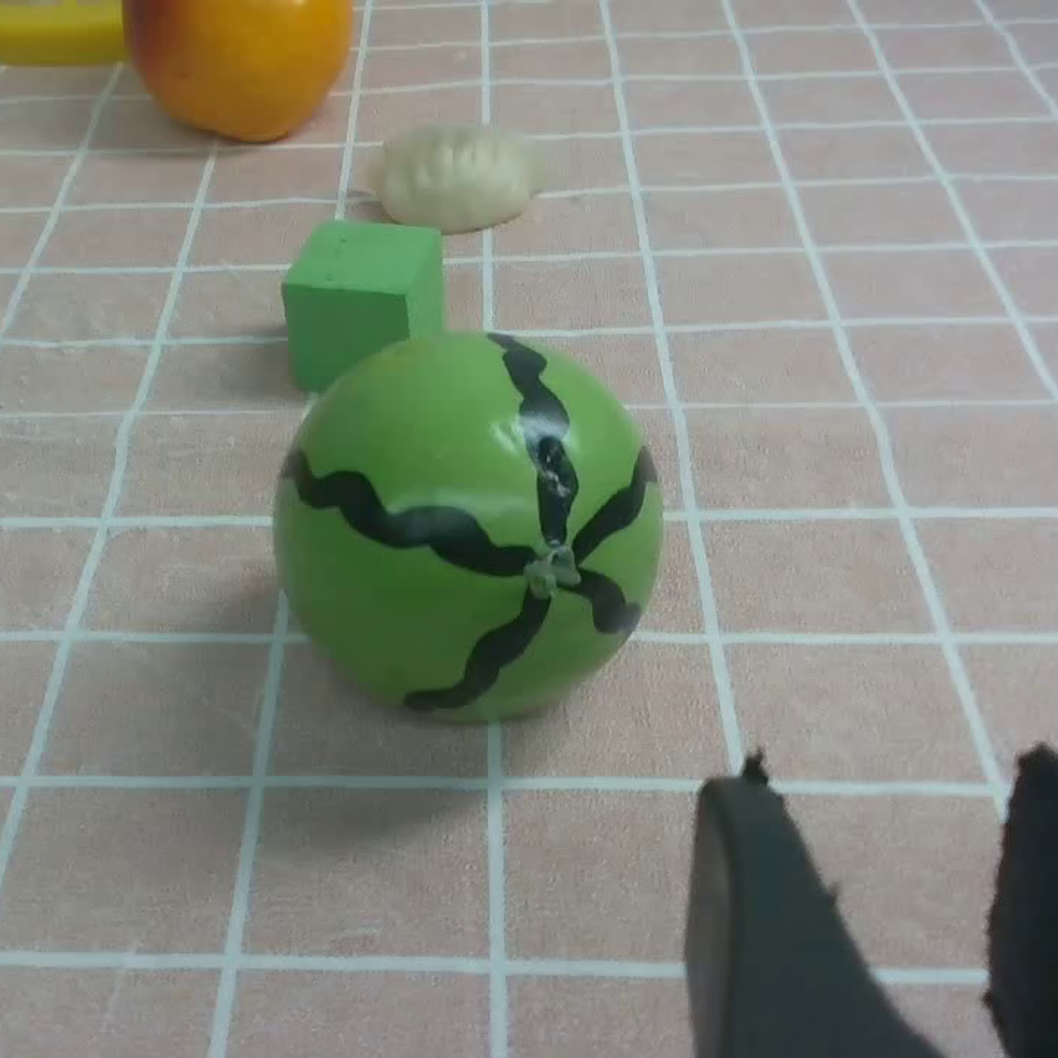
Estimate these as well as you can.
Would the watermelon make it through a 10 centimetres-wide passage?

Yep

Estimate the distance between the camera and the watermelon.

22.7 centimetres

